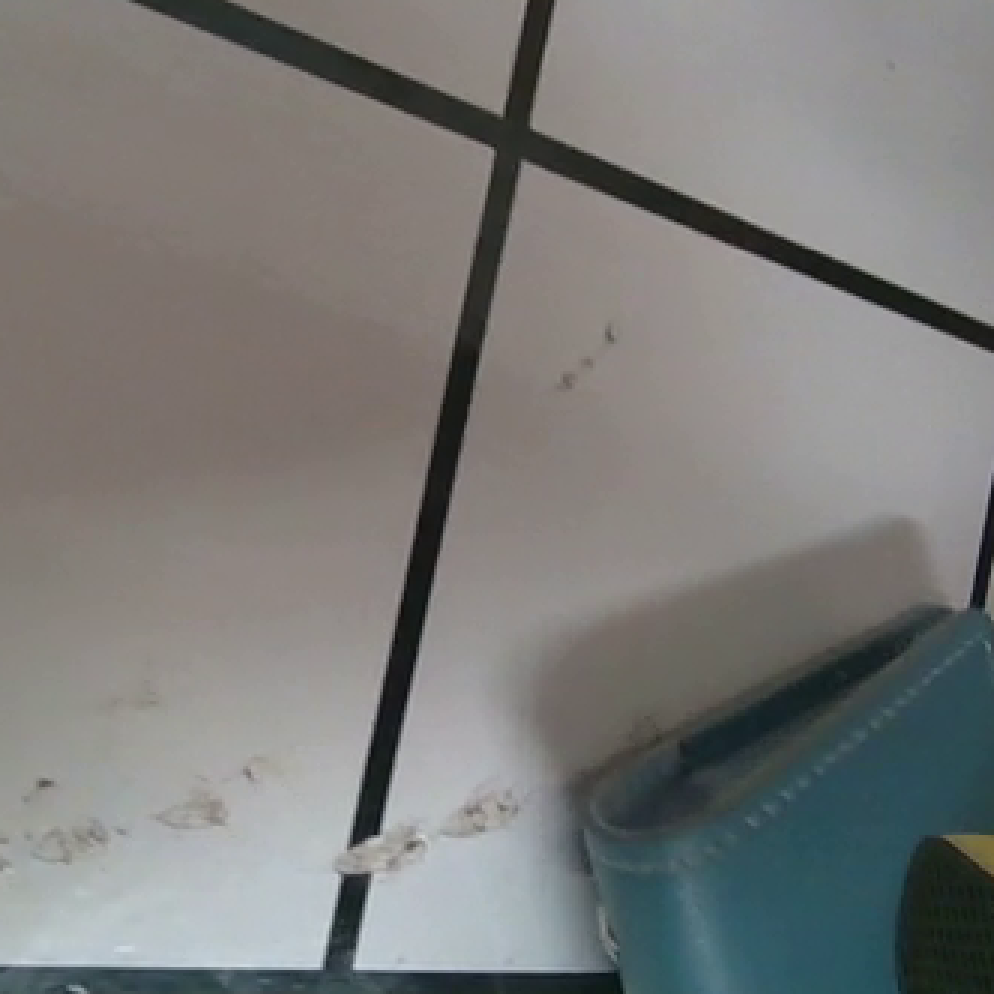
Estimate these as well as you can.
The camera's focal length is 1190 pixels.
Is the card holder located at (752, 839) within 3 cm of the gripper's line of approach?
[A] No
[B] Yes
A
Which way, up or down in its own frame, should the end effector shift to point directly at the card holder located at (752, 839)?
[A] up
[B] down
B
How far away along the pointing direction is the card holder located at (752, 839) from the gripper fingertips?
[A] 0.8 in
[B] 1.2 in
B
